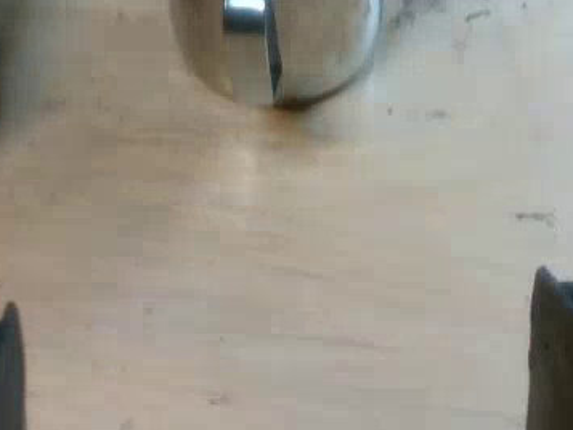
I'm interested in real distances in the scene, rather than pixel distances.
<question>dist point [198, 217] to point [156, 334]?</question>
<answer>Roughly 4.4 cm</answer>
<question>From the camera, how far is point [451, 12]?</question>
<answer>Roughly 37.3 cm</answer>
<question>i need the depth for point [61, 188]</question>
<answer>Roughly 33.4 cm</answer>
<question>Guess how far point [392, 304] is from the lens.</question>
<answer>Roughly 30.6 cm</answer>
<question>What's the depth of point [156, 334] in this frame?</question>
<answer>Roughly 30.3 cm</answer>
